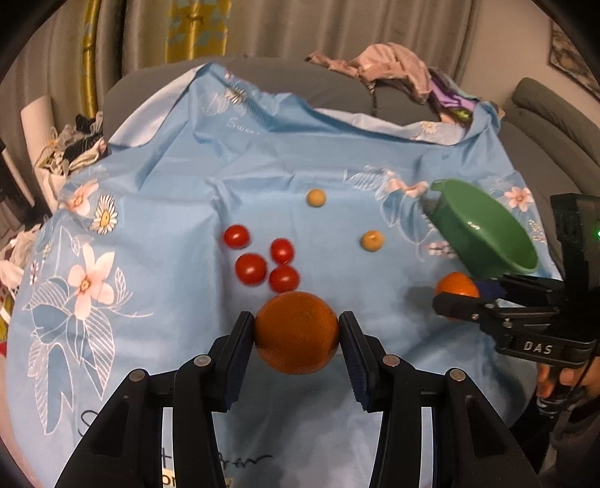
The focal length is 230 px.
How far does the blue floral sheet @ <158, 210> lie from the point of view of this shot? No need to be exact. 9 inches
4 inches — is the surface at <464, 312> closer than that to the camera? no
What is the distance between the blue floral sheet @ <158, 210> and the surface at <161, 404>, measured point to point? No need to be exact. 9 inches
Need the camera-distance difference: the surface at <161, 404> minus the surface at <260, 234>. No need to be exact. -8 inches
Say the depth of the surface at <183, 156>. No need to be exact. 14 inches
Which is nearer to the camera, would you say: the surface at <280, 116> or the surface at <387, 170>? the surface at <387, 170>
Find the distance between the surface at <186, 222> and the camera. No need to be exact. 9 inches
